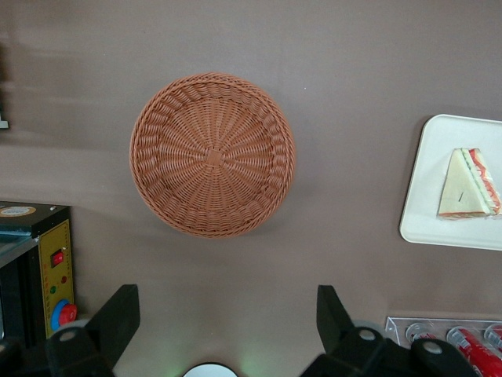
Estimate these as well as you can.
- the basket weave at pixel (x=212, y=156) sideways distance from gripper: left: 6.3 centimeters
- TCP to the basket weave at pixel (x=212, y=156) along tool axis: 43.0 centimeters
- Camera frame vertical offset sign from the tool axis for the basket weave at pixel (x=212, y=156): up
